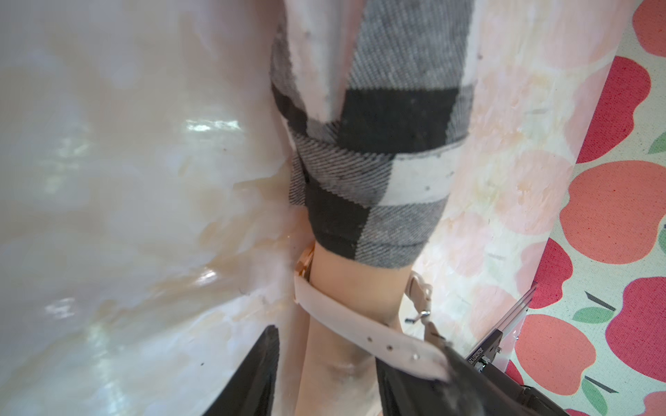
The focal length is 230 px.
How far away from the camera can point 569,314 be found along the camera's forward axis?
49.6 cm

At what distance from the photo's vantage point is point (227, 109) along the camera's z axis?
82mm

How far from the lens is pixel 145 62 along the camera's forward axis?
0.218 ft

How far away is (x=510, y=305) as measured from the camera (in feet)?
1.455

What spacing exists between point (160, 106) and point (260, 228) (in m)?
0.053

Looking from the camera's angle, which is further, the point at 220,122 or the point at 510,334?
the point at 510,334

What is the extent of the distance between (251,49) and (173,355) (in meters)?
0.116

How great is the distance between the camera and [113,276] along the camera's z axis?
7.7cm

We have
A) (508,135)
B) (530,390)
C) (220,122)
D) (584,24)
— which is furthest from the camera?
(530,390)

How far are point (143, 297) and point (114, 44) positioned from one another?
7.5 cm

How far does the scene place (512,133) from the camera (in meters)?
0.225

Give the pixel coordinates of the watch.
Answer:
[346, 324]

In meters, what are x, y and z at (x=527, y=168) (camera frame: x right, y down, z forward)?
(0.237, -0.041, 0.279)

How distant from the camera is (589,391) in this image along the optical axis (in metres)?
0.497

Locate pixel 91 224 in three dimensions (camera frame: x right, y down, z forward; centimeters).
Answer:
(-7.2, 0.6, 7.0)

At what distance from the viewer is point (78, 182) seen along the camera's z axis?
0.066 meters

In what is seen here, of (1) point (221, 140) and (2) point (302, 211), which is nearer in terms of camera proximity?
(1) point (221, 140)

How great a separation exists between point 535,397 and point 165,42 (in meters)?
0.520
